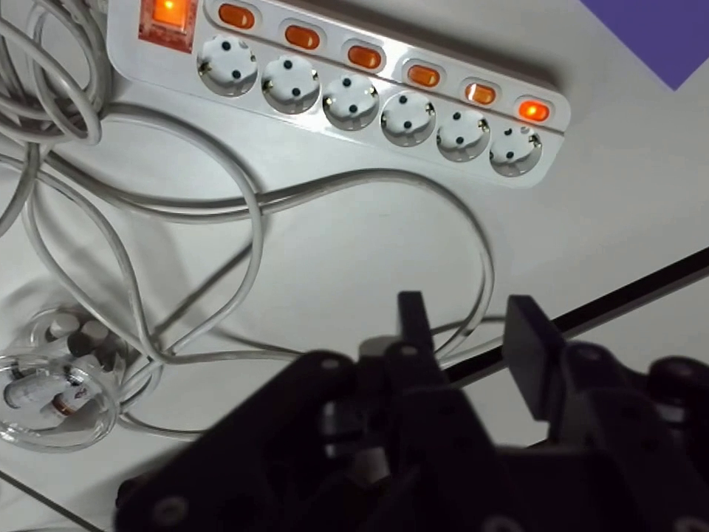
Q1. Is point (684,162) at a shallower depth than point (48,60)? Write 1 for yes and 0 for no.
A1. 0

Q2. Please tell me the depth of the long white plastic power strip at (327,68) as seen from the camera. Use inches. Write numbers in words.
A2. Fourteen inches

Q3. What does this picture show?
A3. It shows a robot gripper over a pale surface with a white power strip, a tangled cable and a clear container of small items.

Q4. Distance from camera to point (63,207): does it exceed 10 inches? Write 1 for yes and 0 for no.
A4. 1

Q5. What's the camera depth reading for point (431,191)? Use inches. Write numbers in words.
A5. Seventeen inches

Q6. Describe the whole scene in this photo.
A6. A white power strip with six round sockets and orange switches lies on a pale surface, with a long grey-white cable looping around below it. A clear round container holding small items sits at the left, and part of something purple shows in the top right corner. Dark gripper parts reach in from the bottom of the view.

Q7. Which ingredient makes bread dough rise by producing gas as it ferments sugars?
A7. Yeast makes bread dough rise.

